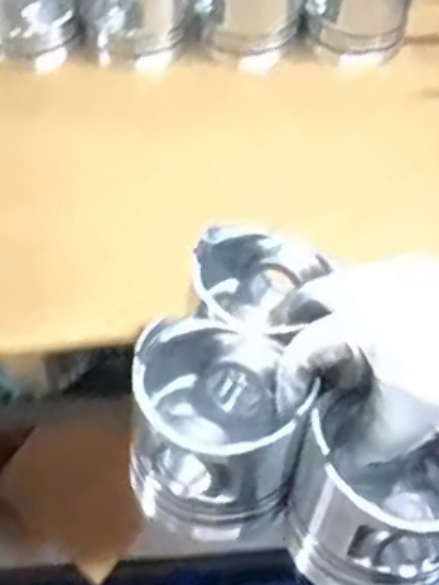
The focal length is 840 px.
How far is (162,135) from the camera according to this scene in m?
0.814

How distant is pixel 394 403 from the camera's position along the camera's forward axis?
0.388m

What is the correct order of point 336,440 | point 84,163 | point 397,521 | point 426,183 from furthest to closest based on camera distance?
point 84,163
point 426,183
point 336,440
point 397,521

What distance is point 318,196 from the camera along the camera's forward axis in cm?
76.8

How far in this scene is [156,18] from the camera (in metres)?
0.751

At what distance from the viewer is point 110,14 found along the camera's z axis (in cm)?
72.5

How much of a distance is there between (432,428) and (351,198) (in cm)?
39.1

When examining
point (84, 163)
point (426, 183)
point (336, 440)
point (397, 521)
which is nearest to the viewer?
point (397, 521)

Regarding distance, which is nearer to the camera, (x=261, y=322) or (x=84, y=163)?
(x=261, y=322)

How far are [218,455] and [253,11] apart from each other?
1.568 ft

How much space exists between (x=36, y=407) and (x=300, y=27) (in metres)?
0.407

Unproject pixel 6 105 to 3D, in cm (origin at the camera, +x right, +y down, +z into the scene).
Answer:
(-19.4, -16.9, 77.9)

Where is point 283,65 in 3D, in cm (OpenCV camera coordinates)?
(5.8, -20.6, 79.6)

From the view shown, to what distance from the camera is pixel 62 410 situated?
71.4 cm

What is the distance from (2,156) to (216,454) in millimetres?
483

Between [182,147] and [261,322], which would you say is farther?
[182,147]

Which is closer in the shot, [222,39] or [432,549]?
[432,549]

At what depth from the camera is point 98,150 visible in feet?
2.650

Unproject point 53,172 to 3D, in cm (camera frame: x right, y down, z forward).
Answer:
(-15.6, -11.1, 79.6)

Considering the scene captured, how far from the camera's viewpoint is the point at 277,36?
77.2cm

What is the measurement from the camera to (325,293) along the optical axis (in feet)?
1.467

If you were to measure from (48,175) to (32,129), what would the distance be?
44 millimetres

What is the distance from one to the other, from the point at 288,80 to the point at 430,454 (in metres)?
0.455
